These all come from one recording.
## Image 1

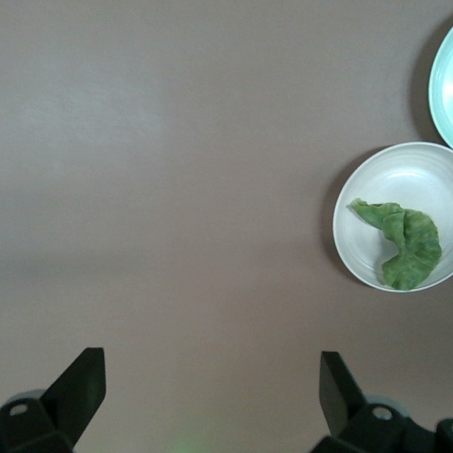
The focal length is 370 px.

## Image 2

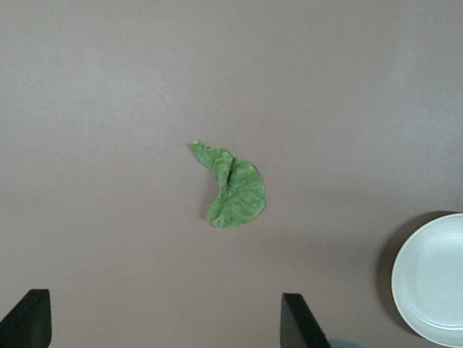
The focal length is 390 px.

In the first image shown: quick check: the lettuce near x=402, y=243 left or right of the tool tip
Going by the photo, right.
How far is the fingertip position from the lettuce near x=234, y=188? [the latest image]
Roughly 44.0 cm.
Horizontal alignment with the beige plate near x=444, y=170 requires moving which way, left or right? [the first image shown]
Right, judging by the image.
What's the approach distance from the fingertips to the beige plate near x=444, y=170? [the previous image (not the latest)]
Approximately 31.4 cm.
